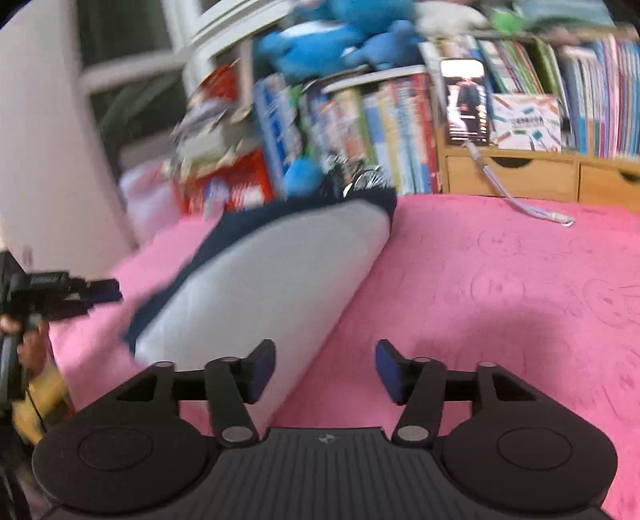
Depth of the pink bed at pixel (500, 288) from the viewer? 0.27 metres or so.
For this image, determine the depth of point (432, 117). Maybe 0.43 metres.
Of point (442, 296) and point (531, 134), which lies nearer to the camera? It's point (442, 296).
